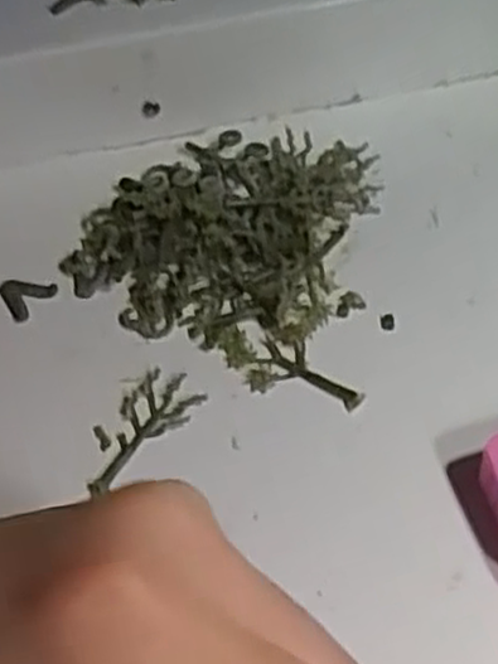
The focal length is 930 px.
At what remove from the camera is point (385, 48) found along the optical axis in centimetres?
37.7

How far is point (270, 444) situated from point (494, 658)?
0.094 metres

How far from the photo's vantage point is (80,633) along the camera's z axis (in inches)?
5.33

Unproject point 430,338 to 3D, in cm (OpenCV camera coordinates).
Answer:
(6.1, 0.3, 31.3)

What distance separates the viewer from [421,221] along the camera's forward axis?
1.140ft

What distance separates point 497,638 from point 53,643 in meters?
0.147

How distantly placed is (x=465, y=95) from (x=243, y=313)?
0.148m

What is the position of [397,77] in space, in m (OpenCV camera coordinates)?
(0.060, -0.100, 0.388)

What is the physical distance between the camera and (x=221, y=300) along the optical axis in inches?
12.67

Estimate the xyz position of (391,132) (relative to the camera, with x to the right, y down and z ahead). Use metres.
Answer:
(0.056, -0.076, 0.376)

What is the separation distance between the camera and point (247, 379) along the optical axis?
30.3cm

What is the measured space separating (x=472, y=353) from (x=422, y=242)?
5.2cm

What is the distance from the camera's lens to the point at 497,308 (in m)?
0.320

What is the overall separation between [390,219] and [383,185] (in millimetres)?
14

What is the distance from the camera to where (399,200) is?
1.162 feet

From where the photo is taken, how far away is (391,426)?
0.290 meters

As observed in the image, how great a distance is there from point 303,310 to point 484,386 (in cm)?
6.6

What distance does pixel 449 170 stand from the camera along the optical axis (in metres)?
0.360
